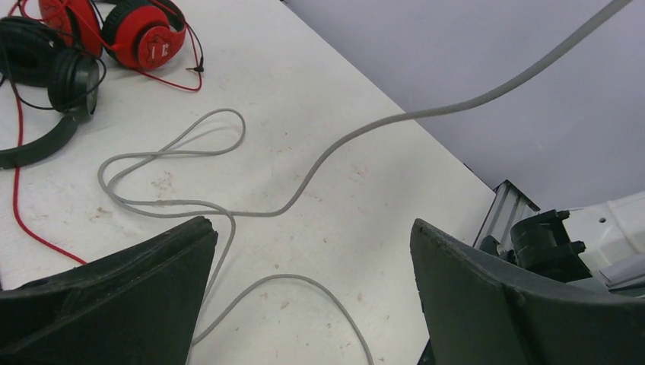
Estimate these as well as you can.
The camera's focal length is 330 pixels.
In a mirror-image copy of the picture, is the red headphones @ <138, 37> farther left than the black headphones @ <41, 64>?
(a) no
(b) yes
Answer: b
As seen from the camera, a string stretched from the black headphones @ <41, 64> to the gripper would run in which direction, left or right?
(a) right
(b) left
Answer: a
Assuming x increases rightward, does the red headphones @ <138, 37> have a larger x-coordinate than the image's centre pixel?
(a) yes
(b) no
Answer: b
